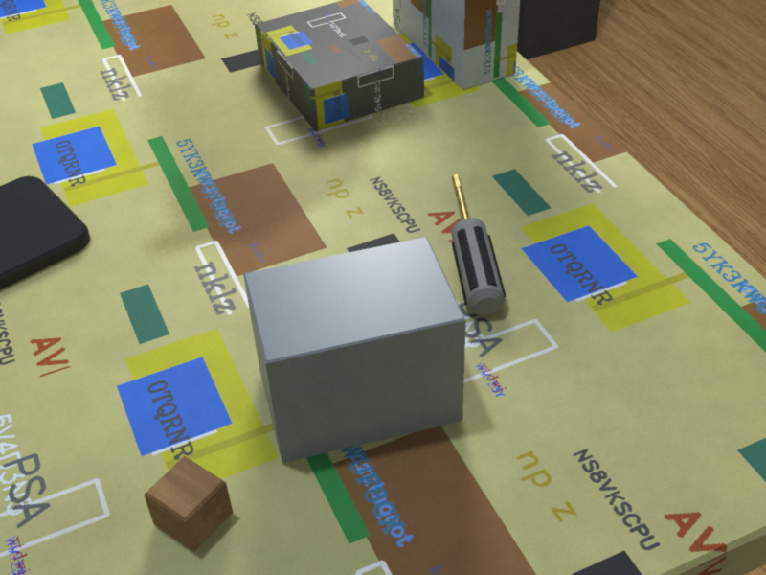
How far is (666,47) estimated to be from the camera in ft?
7.04

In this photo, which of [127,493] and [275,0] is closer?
[127,493]

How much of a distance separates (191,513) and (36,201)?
0.23 meters

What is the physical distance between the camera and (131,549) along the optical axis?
379 mm

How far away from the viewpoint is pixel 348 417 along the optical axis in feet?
1.30

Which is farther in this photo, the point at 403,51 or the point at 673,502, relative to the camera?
the point at 403,51

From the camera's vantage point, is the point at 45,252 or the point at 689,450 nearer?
the point at 689,450

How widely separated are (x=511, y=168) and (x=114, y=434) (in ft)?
0.82

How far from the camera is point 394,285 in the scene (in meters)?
0.39

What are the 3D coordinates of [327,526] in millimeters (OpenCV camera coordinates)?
(-21, 90, 383)

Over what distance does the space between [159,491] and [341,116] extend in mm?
270

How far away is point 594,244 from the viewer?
0.49 meters

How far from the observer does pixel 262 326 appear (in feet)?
1.24

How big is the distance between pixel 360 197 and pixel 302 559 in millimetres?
212

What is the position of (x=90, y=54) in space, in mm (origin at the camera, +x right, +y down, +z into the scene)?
(-184, -147, 642)

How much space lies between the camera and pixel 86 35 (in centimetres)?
65.8

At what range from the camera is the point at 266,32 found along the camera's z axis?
0.60 metres

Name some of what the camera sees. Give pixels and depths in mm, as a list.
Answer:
- block [357, 347]: 371 mm
- screwdriver [476, 261]: 462 mm
